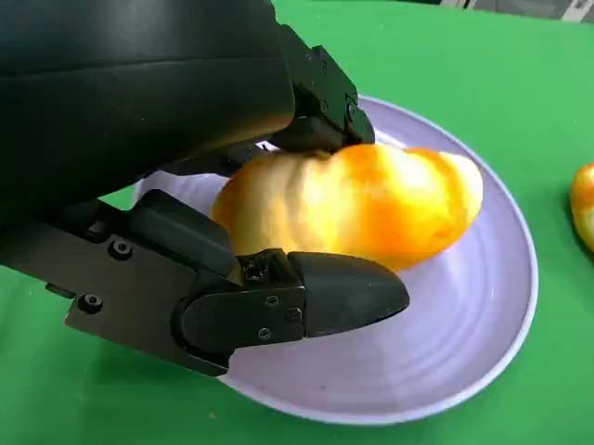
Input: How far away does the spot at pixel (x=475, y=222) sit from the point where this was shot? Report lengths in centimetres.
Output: 20.9
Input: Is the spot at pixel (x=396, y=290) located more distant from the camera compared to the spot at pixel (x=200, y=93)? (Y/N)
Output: Y.
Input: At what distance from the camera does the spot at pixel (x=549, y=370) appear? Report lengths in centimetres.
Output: 16.8
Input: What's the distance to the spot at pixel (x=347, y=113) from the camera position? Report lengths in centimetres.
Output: 13.6
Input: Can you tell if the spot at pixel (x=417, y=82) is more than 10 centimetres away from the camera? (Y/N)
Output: Y.
